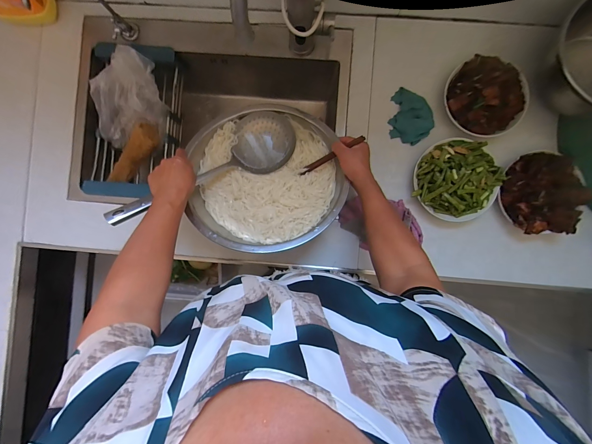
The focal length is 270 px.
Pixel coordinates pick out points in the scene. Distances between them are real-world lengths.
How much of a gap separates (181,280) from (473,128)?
913mm

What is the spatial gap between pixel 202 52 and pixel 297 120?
287 mm

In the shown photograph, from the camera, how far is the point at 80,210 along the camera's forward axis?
2.331 feet

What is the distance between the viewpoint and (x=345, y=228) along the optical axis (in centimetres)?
62.3

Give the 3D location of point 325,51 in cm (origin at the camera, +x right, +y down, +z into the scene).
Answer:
(7.3, -42.9, 67.7)

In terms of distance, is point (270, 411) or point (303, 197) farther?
point (303, 197)

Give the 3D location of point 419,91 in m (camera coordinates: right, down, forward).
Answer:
(0.278, -0.293, 0.604)

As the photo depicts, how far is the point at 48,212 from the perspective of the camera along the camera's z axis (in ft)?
2.204

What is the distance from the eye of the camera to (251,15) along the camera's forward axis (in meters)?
0.618

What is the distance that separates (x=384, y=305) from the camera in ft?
0.850

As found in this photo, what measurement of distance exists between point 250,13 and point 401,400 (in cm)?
76.0

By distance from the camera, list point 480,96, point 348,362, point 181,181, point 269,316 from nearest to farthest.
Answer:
point 348,362 < point 269,316 < point 181,181 < point 480,96

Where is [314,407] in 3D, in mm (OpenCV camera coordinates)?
(11, 116, 169)

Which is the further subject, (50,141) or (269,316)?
(50,141)

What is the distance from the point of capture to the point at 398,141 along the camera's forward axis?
62.4 centimetres

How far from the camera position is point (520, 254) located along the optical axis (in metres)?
0.594

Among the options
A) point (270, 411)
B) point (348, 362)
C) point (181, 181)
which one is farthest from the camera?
point (181, 181)

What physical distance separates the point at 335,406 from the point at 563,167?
0.685m

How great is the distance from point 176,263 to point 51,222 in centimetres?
33.6

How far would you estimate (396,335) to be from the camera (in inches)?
8.69

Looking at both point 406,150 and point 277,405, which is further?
point 406,150

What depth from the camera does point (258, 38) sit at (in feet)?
2.047

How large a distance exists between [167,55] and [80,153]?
0.317 metres
